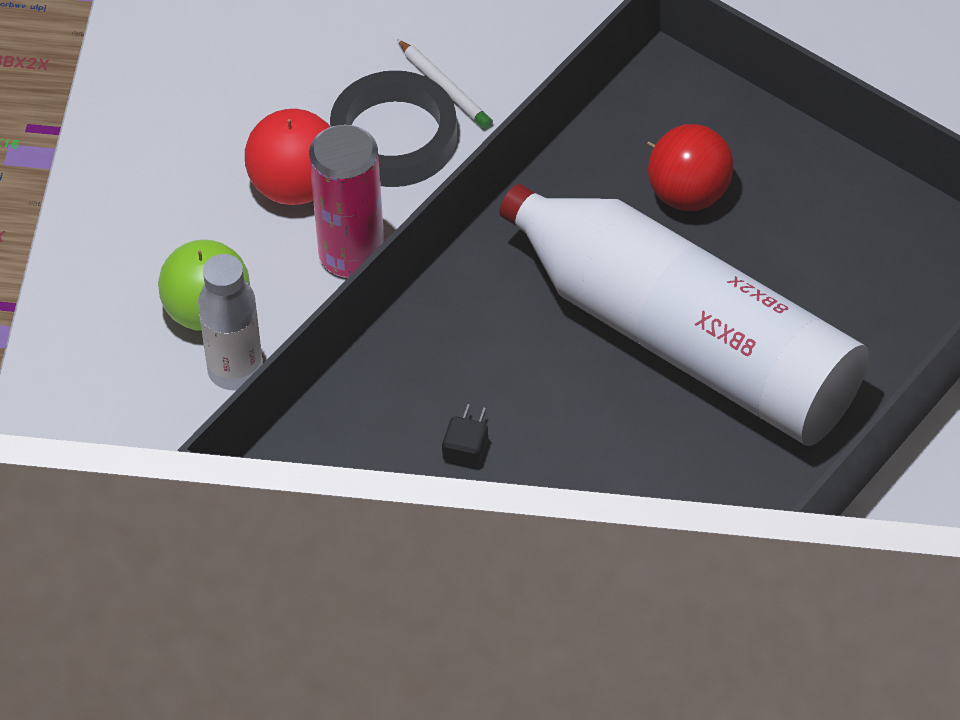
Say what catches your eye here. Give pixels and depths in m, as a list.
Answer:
- marker [446,85]: 3.220 m

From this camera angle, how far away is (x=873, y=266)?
3111mm

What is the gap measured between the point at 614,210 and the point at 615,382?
13.3 cm

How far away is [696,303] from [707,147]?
16.8cm

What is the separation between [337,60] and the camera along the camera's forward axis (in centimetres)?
325.2

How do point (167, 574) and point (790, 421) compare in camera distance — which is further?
point (790, 421)

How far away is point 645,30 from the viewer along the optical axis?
3.238 m

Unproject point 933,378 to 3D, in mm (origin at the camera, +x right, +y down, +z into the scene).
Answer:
(344, 14, 2995)

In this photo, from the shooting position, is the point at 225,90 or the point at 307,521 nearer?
the point at 307,521

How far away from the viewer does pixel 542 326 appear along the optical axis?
308.4 centimetres

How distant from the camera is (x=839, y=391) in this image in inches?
117.62

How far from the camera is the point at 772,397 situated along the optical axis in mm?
2964

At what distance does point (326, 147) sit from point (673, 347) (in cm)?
30.7

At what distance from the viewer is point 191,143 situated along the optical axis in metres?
3.204

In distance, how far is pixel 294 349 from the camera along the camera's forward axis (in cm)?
300.1

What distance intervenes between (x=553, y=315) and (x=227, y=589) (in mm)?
739

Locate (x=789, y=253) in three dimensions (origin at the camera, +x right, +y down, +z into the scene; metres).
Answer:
(0.245, -0.084, 3.120)

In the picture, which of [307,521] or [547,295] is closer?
[307,521]
